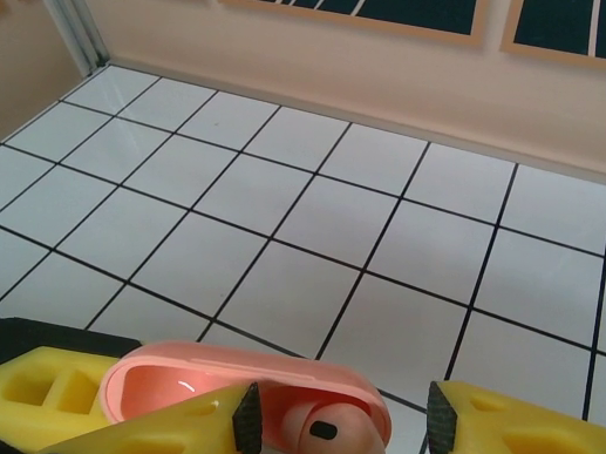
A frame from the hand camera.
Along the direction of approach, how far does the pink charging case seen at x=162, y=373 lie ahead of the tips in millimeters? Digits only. 6
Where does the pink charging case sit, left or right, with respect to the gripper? left
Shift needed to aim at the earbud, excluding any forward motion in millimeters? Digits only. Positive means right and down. [-2, 5]
